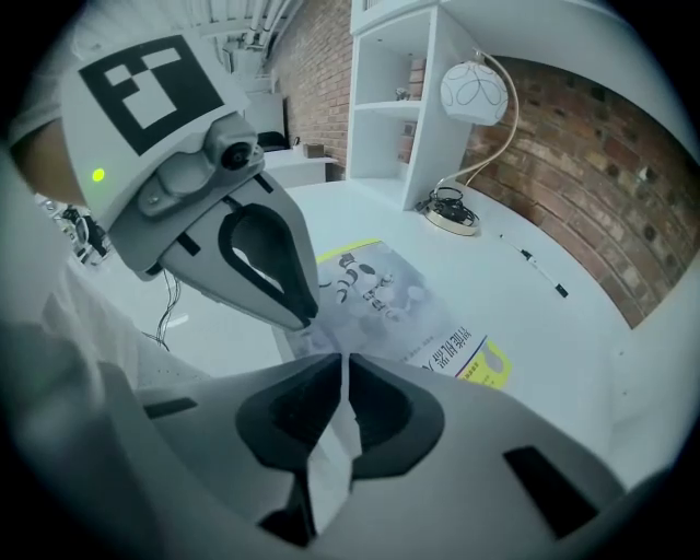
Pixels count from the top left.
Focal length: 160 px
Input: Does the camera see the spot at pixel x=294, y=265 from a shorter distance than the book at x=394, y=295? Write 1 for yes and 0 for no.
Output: 1
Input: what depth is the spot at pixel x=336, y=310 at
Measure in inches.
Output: Roughly 7.0 inches from the viewpoint.
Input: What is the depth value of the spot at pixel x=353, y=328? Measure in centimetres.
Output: It's roughly 16.5 centimetres from the lens.
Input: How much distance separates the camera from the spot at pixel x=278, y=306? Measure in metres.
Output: Maybe 0.102 metres.
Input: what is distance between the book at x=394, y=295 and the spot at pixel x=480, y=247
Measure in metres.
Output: The distance is about 0.273 metres.
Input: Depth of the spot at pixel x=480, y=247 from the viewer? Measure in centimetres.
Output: Close to 30.4 centimetres.
